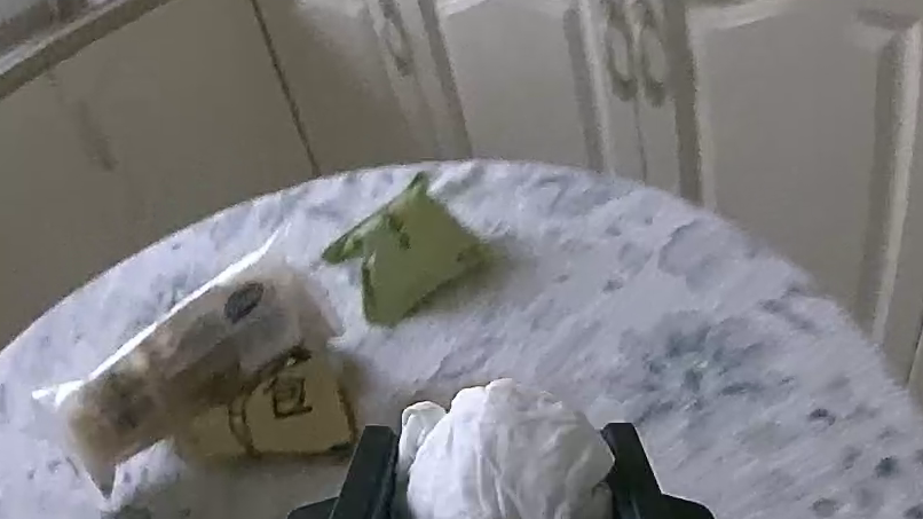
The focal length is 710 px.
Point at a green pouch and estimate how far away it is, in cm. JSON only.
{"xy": [415, 248], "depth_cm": 34.7}
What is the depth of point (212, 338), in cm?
28.0
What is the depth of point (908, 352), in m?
0.78
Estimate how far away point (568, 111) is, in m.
0.92
